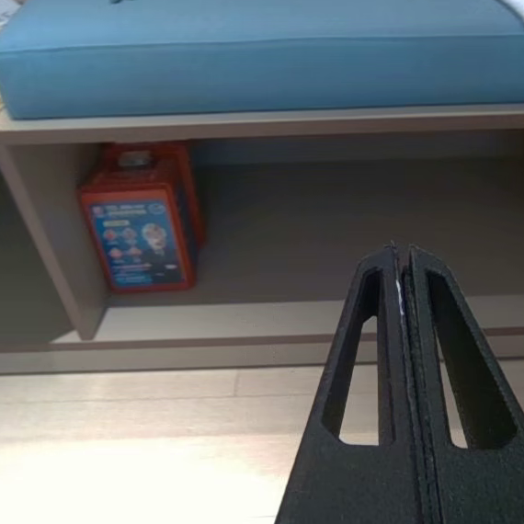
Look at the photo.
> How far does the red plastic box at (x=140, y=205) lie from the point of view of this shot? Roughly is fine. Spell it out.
ninety centimetres
